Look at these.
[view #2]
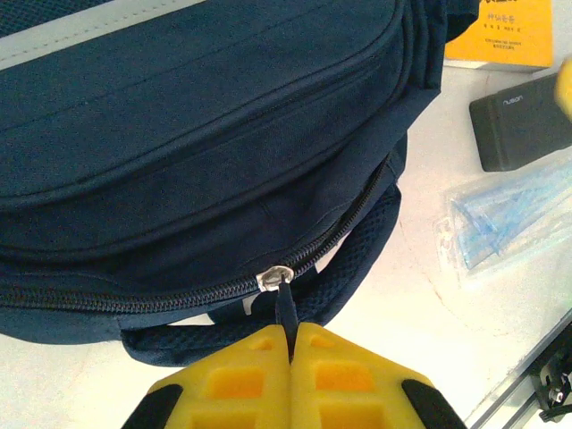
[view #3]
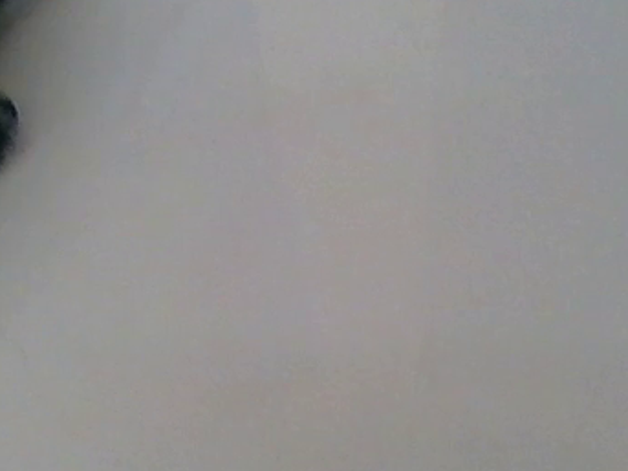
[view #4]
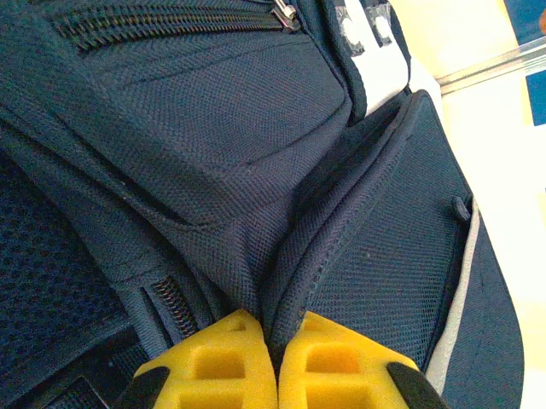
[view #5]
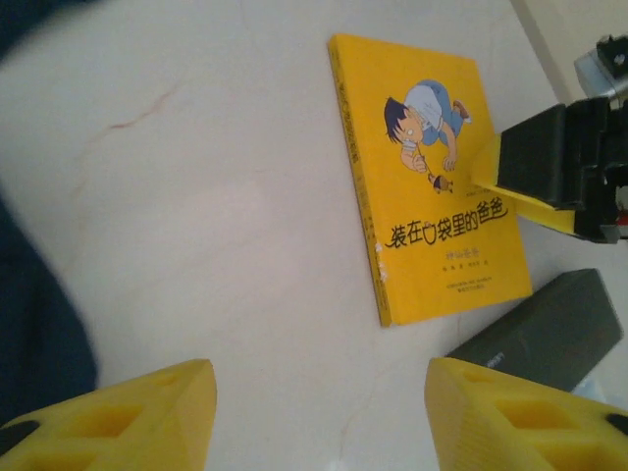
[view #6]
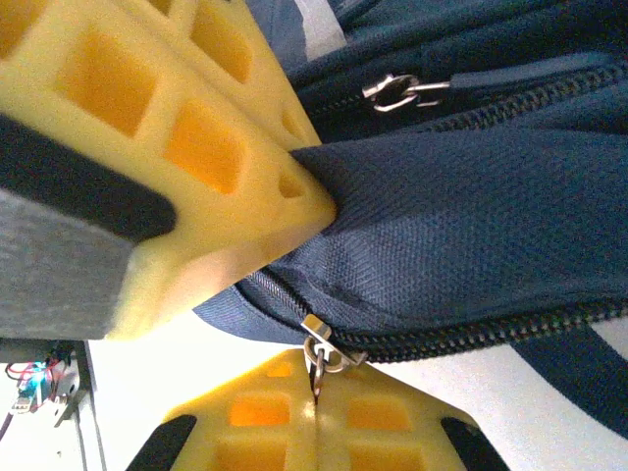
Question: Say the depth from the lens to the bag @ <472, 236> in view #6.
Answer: 5.3 cm.

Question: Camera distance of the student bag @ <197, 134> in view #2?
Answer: 15.3 cm.

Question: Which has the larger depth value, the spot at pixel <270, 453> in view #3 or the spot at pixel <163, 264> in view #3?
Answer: The spot at pixel <163, 264> in view #3.

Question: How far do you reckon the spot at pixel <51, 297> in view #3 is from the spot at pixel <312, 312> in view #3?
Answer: 7.1 cm.

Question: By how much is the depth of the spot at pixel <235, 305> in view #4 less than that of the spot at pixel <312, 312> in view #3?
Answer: 9.8 cm.

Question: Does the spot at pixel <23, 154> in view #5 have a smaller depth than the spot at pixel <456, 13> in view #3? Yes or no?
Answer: Yes.

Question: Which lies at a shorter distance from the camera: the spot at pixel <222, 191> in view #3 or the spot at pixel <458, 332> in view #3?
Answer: The spot at pixel <458, 332> in view #3.

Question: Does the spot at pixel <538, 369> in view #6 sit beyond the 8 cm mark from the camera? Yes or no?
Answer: Yes.

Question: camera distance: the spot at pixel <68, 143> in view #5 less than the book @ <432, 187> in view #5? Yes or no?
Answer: Yes.

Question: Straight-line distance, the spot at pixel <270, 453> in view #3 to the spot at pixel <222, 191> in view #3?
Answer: 8.1 cm.

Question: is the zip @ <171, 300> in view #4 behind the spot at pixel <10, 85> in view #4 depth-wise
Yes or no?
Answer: Yes.

